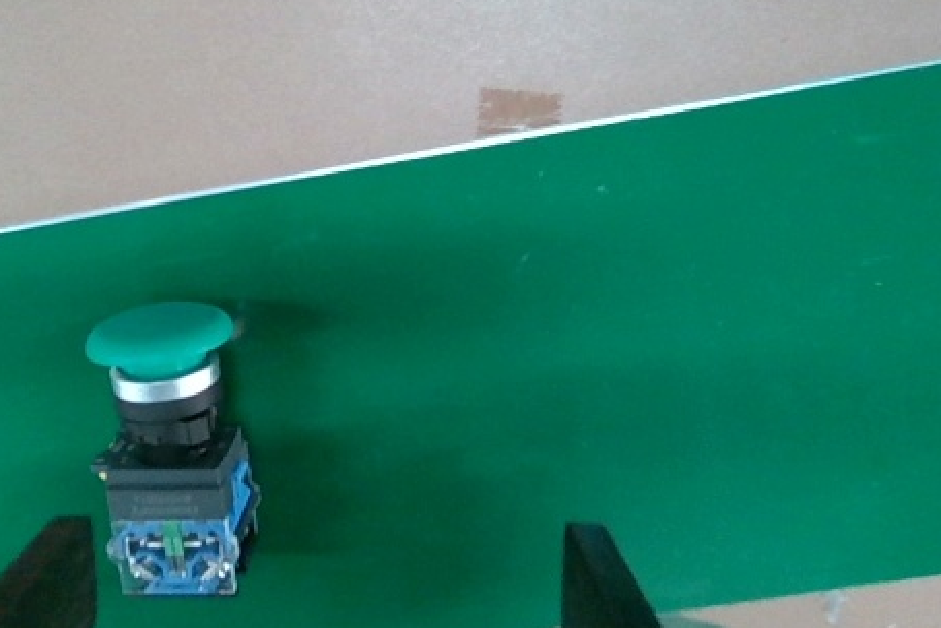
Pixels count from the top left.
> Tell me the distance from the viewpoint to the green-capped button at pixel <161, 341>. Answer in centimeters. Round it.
22 cm.
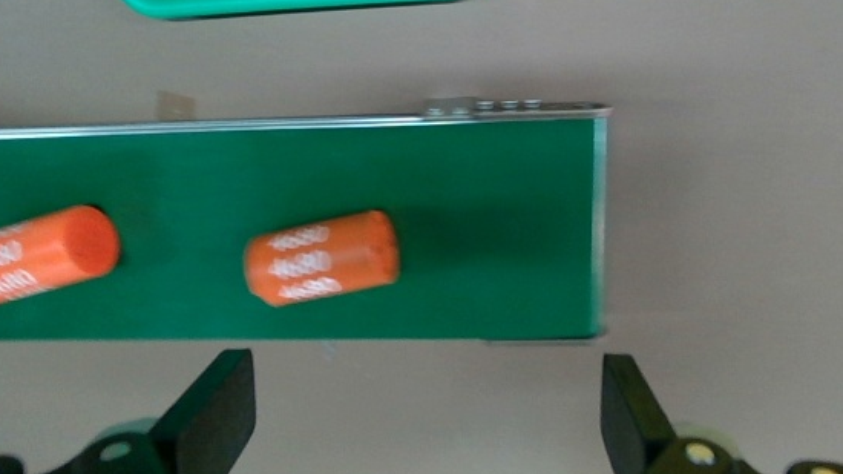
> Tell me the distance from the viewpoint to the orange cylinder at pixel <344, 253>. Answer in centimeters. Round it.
35 cm.
